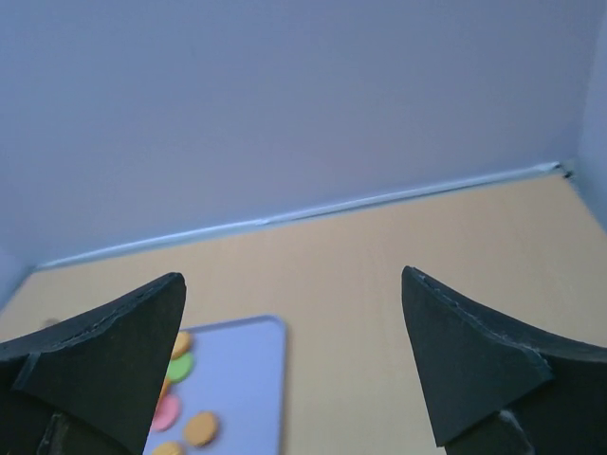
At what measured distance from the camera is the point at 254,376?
0.48m

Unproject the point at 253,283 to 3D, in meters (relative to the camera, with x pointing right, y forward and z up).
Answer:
(-0.085, 0.618, -0.088)

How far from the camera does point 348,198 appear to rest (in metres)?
0.70

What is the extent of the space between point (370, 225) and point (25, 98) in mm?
596

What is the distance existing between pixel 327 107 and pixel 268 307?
32.3 cm

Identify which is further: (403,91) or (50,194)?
(50,194)

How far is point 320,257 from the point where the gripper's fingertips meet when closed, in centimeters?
47.4

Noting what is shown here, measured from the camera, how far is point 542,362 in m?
0.06

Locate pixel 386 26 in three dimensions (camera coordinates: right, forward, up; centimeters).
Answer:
(10.9, 50.0, 27.5)

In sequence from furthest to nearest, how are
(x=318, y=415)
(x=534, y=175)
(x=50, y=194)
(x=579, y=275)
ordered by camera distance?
1. (x=50, y=194)
2. (x=534, y=175)
3. (x=579, y=275)
4. (x=318, y=415)

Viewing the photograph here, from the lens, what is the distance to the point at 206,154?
2.133 feet

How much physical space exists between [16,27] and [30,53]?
33 millimetres

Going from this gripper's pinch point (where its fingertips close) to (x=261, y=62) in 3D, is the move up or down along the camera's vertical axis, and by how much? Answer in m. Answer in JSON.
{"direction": "up", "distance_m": 0.263}

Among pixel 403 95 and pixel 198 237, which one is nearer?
pixel 403 95

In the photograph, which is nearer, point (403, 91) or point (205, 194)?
point (403, 91)

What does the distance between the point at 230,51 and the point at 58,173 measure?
415 mm

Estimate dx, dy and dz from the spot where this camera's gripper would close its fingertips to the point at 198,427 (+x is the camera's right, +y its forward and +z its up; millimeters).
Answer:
(-121, 290, -213)

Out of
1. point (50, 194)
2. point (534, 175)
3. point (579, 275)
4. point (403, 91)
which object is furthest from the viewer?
point (50, 194)

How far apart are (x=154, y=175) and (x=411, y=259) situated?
476 millimetres

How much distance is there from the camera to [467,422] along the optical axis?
8.9 centimetres

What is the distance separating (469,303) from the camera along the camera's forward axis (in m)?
0.10

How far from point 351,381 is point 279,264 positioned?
0.25 metres

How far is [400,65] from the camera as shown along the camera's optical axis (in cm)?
53.5

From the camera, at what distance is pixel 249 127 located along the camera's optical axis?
61.3 centimetres

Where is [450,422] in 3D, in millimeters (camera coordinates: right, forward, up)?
(39, 100, -52)

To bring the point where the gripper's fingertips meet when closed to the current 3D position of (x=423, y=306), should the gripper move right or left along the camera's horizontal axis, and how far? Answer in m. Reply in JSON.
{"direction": "right", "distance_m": 0.044}

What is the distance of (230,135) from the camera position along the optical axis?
624 millimetres
